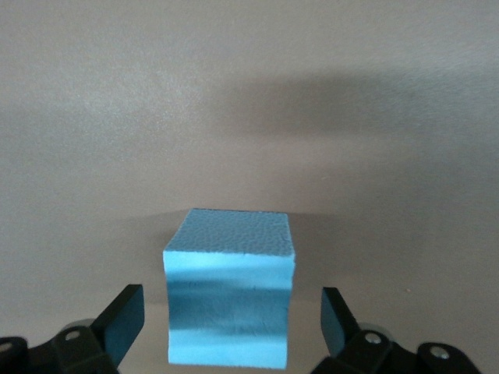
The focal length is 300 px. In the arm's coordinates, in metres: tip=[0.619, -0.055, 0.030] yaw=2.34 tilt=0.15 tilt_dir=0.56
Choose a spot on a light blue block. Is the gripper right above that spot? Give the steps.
Light blue block: pixel (229, 297)
Where the gripper would land: (232, 304)
Error right in the picture ≈ 0.002 m
Error up in the picture ≈ 0.023 m
Picture right, in the arm's axes = (cos(yaw), sin(yaw)) = (cos(2.34), sin(2.34)) = (-0.696, 0.718)
Picture up, in the arm's axes = (-sin(yaw), cos(yaw)) = (-0.718, -0.696)
Move = error right × picture right + error up × picture up = 0.002 × (-0.696, 0.718) + 0.023 × (-0.718, -0.696) = (-0.018, -0.015) m
Target = tip + move = (0.619, -0.055) + (-0.018, -0.015) = (0.601, -0.070) m
Length of the move = √((-0.018)² + (-0.015)²) = 0.023 m
Lined up (within 0.02 m)? 0.023 ≥ 0.02, so no
